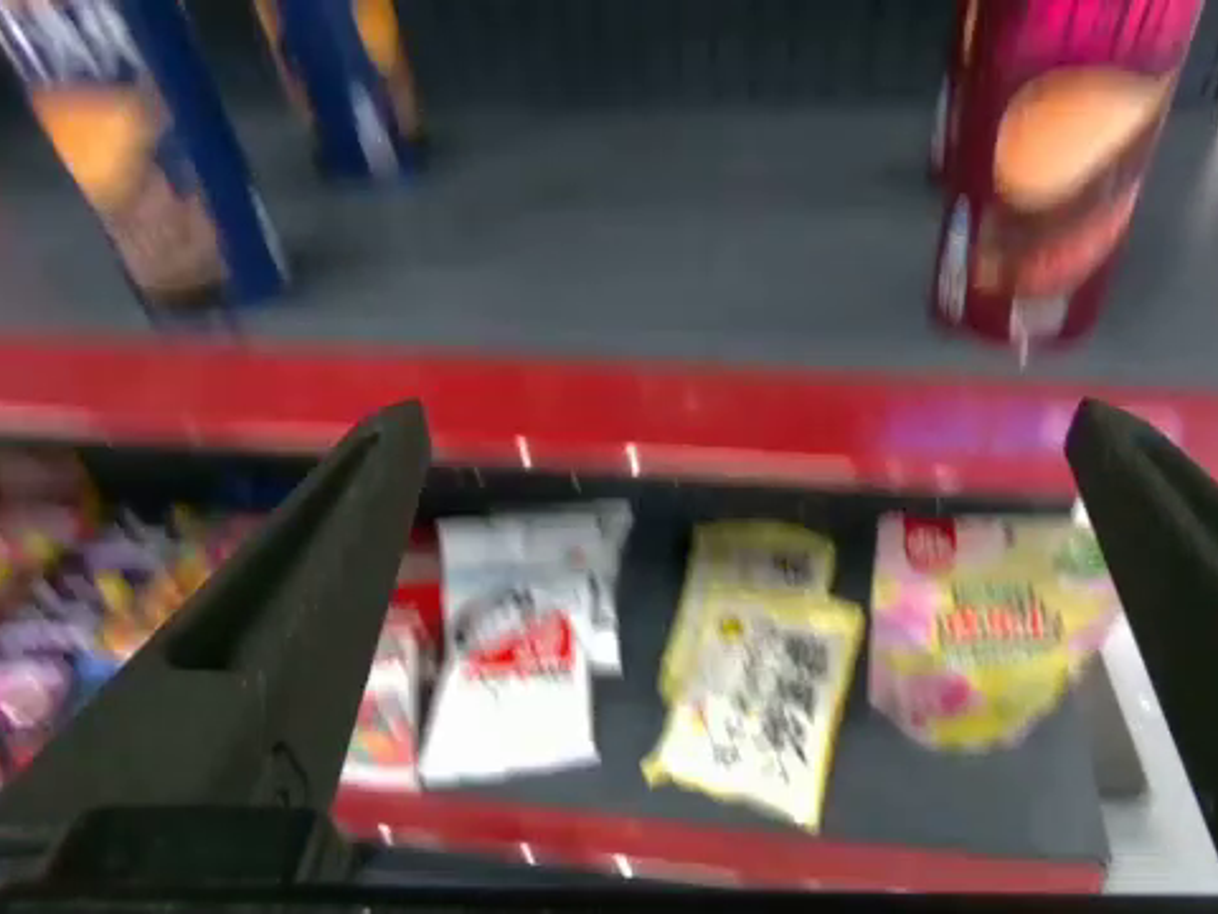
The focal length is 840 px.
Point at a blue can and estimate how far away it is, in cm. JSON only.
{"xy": [105, 54], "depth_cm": 27.9}
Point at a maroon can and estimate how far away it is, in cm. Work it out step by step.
Pixel: (1064, 74)
Edge pixels: (945, 132), (1140, 180)
Span in the image = sqrt((1140 - 945)^2 + (180 - 132)^2) = 201 px
Real span ≈ 6.5 cm
Distance = focal length * real span / span in the image = 840 * 6.5 / 201 = 27.2 cm
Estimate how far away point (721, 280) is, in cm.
37.0
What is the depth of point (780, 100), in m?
0.55
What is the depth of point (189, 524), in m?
0.84
